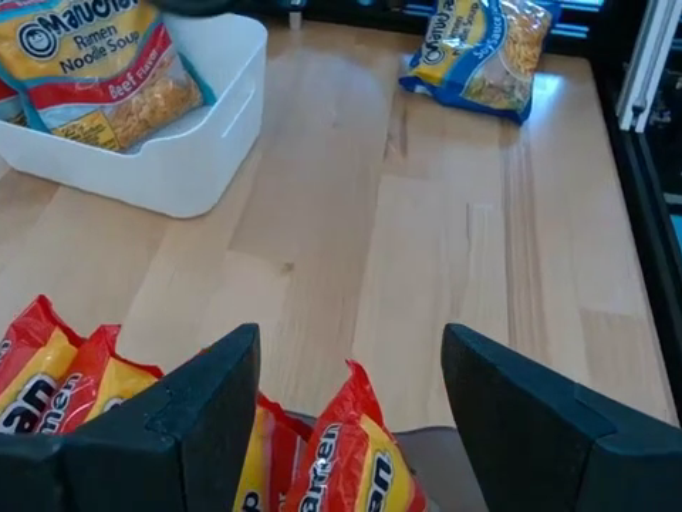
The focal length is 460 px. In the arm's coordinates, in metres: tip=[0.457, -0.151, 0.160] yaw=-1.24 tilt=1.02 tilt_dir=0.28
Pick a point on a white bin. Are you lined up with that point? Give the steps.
White bin: pixel (182, 157)
Spot straight below the gripper: (324, 423)
Offset right in the picture ≈ -0.079 m
Offset up in the picture ≈ 0.170 m
Picture right, in the arm's axes = (cos(yaw), sin(yaw)) = (cos(-1.24), sin(-1.24)) = (0.325, -0.946)
Picture up, in the arm's axes = (-sin(yaw), cos(yaw)) = (0.946, 0.325)
Move = offset right · picture right + offset up · picture up = -0.079 · (0.325, -0.946) + 0.170 · (0.946, 0.325) = (0.135, 0.130) m
Target = tip + move = (0.457, -0.151) + (0.135, 0.130) = (0.592, -0.021) m
Distance to move = √(0.135² + 0.130²) = 0.187 m
Lined up (within 0.02 m)? 0.187 ≥ 0.02, so no
